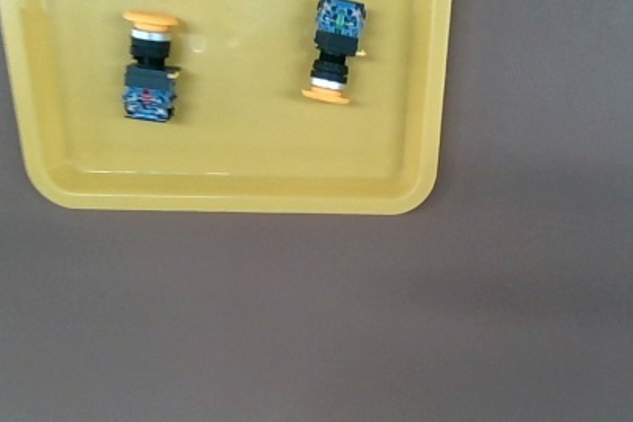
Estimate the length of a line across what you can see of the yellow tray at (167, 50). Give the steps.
True size ≈ 33.2 cm
Edge pixels: (7, 50), (445, 50)
Apparent size = 445 − 7 = 438 px
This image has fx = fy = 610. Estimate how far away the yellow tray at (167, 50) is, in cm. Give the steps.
Distance from the camera = focal length × true size / apparent size = 610 × 33.2 / 438 = 46.2 cm
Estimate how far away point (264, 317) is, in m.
0.576
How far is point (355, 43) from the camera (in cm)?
45.9
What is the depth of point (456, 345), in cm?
59.4
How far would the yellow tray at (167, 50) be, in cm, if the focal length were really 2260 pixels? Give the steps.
Distance from the camera = focal length × true size / apparent size = 2260 × 33.2 / 438 = 171.3 cm
